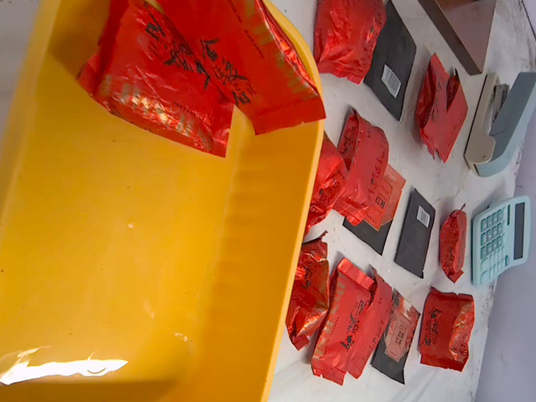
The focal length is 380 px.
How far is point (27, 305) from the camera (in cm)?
19.6
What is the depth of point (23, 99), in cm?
13.1
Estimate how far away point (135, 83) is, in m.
0.197
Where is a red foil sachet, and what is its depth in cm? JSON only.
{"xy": [142, 75], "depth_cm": 19.9}
